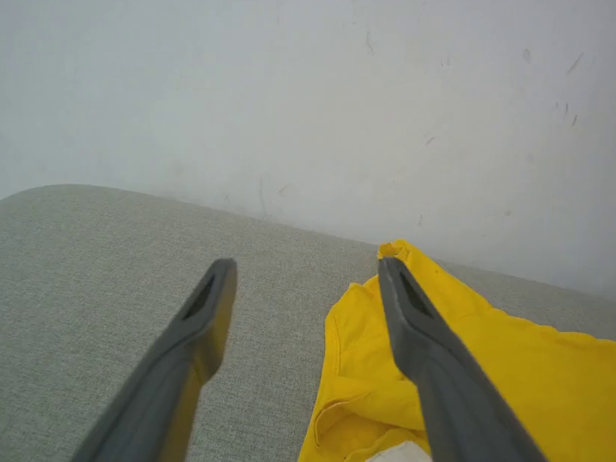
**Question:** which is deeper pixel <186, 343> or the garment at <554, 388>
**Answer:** garment at <554, 388>

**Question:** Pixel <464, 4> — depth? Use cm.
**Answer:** 44

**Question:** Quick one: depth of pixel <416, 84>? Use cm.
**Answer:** 49

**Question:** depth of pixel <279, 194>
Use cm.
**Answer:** 62

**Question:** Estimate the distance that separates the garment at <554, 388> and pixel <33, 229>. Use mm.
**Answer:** 520

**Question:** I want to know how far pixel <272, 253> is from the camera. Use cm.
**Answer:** 42

